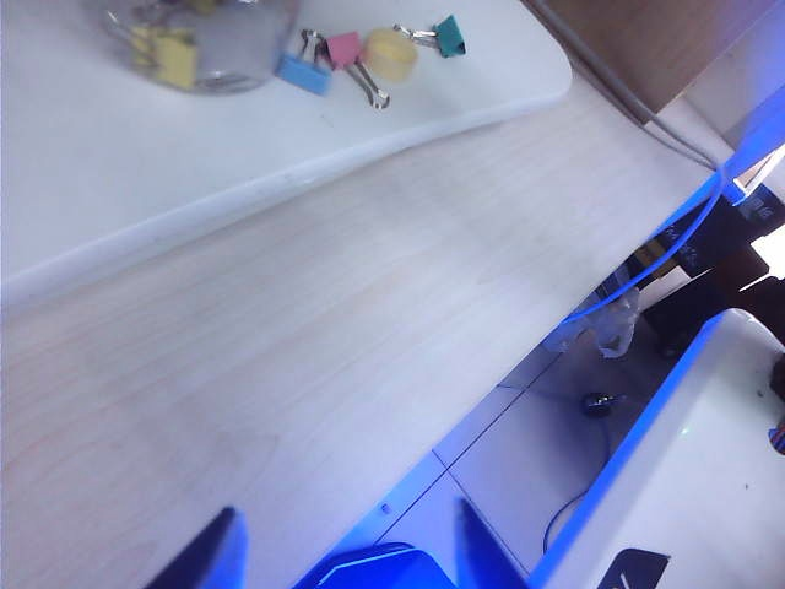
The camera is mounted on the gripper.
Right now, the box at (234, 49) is 27.8 cm from the gripper tips.
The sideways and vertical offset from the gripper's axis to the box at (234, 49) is 8.3 cm left and 4.9 cm up.
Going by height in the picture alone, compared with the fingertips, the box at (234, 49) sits higher.
